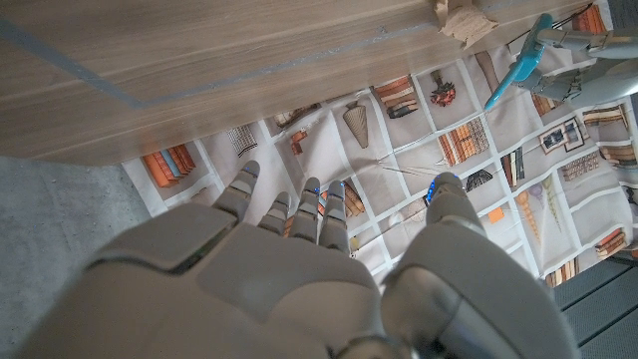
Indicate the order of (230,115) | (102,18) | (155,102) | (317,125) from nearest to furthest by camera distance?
(102,18)
(155,102)
(230,115)
(317,125)

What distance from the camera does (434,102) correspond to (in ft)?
2.408

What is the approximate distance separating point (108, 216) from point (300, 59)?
548mm

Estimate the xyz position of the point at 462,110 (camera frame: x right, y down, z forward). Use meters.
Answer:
(0.471, -0.242, 0.751)

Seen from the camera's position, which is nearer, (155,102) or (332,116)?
(155,102)

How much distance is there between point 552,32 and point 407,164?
0.431 metres

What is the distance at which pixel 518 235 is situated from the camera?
0.792 meters

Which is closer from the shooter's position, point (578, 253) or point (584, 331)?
point (578, 253)

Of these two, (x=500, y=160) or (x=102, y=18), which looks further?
(x=500, y=160)

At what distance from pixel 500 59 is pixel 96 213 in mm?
1250

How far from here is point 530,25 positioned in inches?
26.95

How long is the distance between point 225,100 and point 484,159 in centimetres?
82.2

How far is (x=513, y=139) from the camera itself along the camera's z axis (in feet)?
2.569

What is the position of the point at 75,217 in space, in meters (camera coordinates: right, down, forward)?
(-0.486, 0.055, 0.435)

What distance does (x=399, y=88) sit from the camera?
0.713m

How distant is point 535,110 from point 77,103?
121.1cm

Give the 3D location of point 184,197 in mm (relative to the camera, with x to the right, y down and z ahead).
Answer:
(-377, 27, 605)

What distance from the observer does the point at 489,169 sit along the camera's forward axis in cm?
76.9

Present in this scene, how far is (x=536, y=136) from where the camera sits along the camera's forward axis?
79.9 cm

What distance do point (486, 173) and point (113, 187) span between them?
111.5cm

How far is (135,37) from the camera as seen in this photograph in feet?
0.744

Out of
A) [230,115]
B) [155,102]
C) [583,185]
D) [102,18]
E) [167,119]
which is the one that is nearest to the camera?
[102,18]

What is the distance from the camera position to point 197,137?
1.874ft
